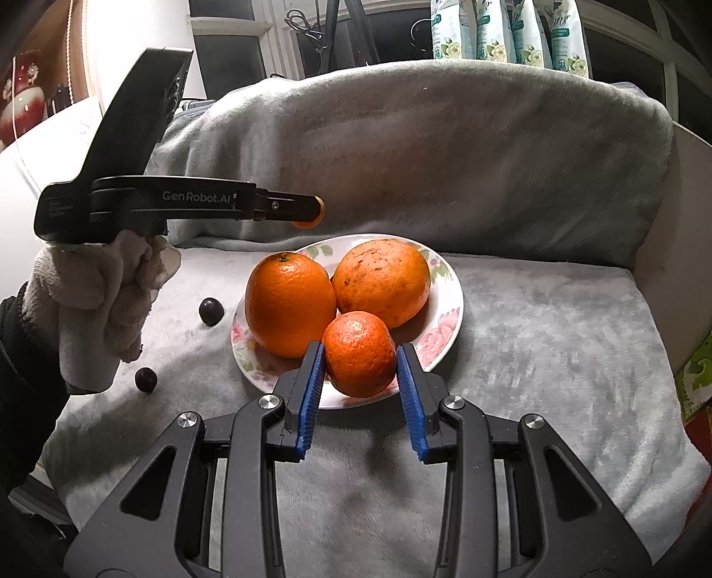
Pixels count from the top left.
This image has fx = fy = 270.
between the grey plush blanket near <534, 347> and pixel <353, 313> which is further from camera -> The grey plush blanket near <534, 347>.
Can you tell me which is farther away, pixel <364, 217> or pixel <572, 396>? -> Pixel <364, 217>.
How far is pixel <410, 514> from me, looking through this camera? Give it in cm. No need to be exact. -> 10 cm.
